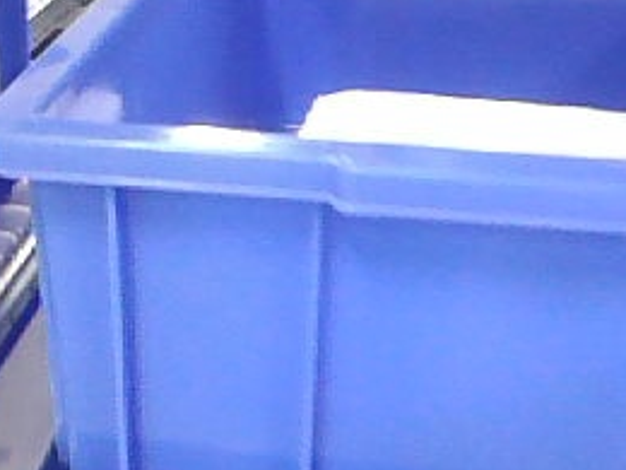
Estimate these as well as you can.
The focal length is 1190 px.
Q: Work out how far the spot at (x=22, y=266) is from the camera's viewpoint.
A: 67.6 centimeters
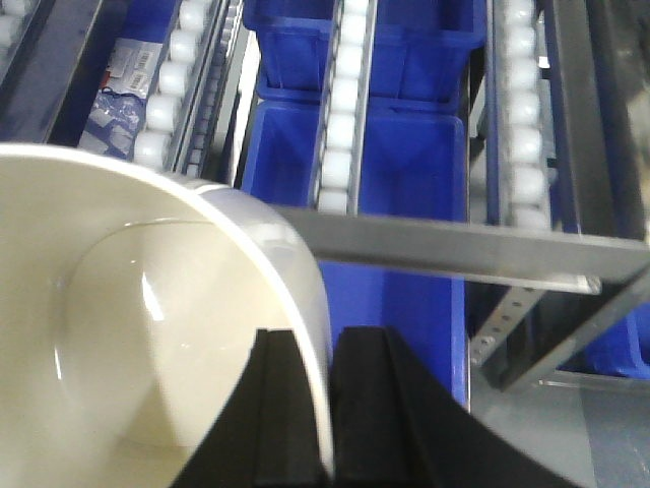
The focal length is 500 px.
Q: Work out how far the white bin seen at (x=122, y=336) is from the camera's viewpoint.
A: 17.2 centimeters
